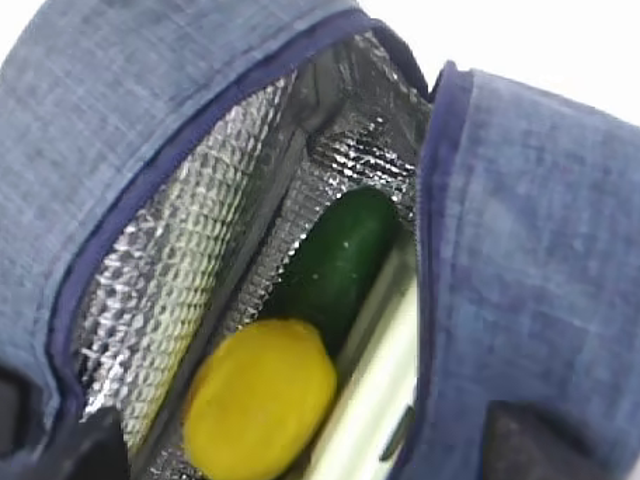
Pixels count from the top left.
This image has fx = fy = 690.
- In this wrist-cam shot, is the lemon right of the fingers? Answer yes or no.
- no
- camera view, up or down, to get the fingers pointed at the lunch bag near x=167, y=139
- up
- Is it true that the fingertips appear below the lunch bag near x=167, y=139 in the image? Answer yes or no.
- yes
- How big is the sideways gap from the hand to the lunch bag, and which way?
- left: 2.3 centimeters
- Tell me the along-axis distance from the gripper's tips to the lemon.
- roughly 9.6 centimeters
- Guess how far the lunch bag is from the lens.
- roughly 12.5 centimeters
